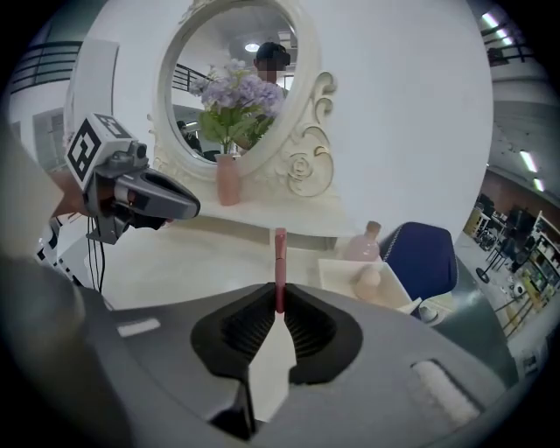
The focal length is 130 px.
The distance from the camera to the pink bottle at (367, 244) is 25 centimetres.
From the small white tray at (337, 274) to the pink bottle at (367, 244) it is 10 centimetres.
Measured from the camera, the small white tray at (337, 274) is 23 centimetres away.
